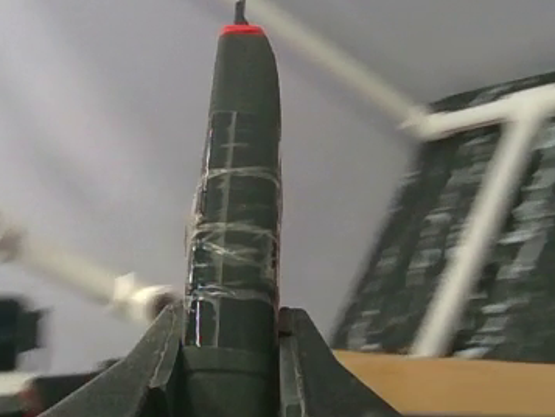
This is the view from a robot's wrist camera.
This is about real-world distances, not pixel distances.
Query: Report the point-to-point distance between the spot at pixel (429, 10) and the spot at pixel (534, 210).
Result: 271 mm
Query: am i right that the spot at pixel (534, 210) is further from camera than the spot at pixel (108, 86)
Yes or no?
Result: No
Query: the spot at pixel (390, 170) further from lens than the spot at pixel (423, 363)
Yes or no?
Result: Yes
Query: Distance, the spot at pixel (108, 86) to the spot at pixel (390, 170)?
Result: 393 mm
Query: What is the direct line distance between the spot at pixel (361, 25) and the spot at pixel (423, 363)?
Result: 632 mm
